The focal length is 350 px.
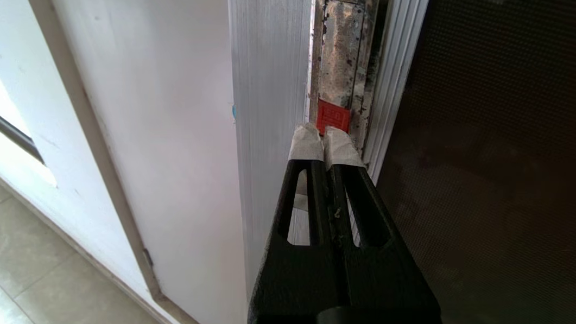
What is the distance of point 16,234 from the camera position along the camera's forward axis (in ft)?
5.429

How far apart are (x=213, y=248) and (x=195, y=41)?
0.482 meters

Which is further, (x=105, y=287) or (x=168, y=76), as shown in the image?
(x=105, y=287)

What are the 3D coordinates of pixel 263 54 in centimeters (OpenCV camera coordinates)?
(-1.2, -5.4, 17.3)

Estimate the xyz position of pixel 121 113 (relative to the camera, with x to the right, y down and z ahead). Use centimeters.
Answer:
(-32.8, -9.5, 68.9)

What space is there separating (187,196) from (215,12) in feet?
1.343

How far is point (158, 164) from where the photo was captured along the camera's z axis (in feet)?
2.345

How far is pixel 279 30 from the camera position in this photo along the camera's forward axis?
0.162 metres

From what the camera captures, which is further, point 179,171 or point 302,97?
point 179,171

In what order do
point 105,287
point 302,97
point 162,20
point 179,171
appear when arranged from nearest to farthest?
point 302,97 < point 162,20 < point 179,171 < point 105,287

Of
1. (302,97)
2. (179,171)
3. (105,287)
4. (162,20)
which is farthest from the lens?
(105,287)

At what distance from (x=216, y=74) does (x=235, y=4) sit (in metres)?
0.315

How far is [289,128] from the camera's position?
19.2 centimetres

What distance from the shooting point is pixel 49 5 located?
0.618 meters

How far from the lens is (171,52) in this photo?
500 mm

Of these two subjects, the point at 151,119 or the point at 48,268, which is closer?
the point at 151,119

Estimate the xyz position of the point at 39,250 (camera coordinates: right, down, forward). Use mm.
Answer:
(-1131, 403, 1612)

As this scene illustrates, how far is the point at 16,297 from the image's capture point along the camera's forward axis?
1456mm

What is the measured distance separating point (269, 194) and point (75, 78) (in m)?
0.660

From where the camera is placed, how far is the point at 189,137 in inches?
23.38

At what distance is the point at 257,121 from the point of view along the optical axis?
0.201 meters

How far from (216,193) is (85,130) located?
381 mm

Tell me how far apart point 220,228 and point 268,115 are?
21.74 inches
